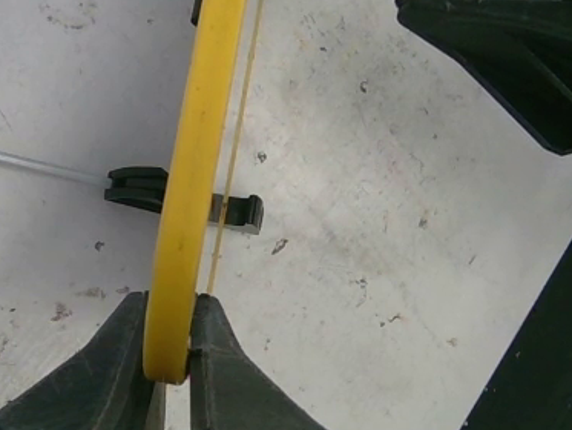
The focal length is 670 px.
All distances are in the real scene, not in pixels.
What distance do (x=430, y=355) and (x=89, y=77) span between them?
234 mm

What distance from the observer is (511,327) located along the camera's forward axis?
1.362 feet

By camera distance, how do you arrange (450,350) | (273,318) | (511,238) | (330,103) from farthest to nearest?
(511,238) > (450,350) > (330,103) > (273,318)

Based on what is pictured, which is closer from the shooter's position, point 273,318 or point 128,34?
point 128,34

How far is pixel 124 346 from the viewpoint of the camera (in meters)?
0.104

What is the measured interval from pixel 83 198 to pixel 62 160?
19 millimetres

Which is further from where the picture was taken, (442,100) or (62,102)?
(442,100)

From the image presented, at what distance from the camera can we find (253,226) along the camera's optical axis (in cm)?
29.5

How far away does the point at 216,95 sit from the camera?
0.265 ft

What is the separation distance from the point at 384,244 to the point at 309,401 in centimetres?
9.4

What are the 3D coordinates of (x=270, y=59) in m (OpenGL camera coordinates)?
(-0.009, 0.078, -0.338)

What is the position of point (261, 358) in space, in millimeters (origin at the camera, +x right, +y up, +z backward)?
(-12, -69, -320)

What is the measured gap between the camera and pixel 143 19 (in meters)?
0.301

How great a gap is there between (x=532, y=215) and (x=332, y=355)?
0.173 meters

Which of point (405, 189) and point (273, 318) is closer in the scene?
point (273, 318)

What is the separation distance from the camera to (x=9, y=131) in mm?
263

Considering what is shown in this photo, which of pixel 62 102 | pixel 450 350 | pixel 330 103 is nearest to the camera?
pixel 62 102

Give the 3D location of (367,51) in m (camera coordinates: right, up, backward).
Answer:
(0.043, 0.089, -0.373)

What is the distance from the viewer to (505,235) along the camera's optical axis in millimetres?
420

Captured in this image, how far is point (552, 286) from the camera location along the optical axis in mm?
438

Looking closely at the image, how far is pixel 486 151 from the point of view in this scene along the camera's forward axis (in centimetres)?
41.7

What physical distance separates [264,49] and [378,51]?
73 millimetres

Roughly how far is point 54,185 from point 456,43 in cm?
16.5
